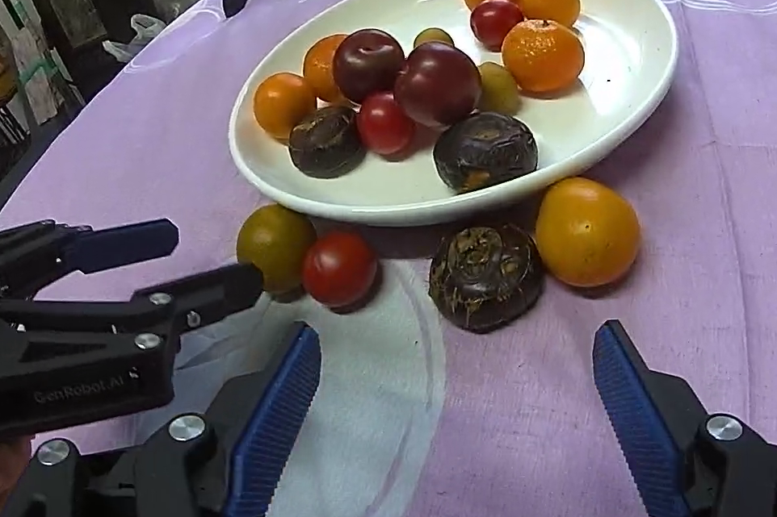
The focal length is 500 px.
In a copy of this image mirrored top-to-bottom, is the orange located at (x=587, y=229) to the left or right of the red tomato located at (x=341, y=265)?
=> right
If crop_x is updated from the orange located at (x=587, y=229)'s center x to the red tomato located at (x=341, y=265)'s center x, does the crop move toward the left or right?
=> left
